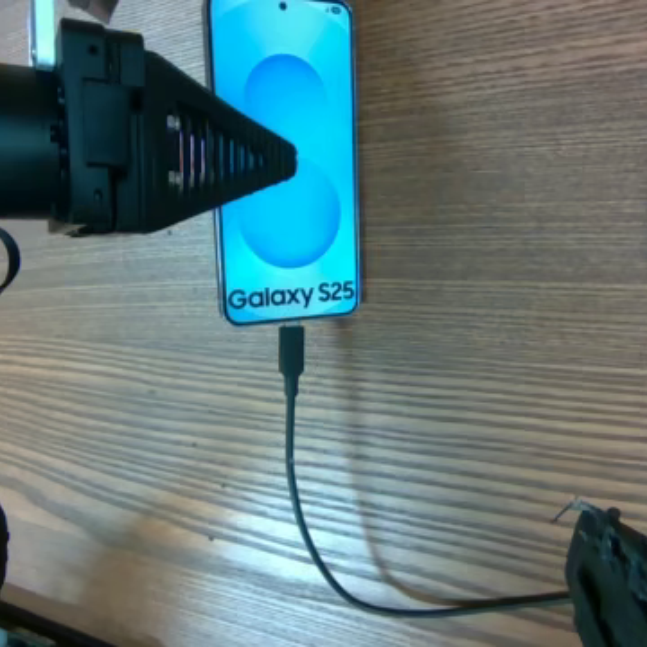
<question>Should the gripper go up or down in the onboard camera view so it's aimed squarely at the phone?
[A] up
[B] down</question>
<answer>A</answer>
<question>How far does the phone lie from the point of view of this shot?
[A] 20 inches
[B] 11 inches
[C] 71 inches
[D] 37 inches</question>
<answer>B</answer>
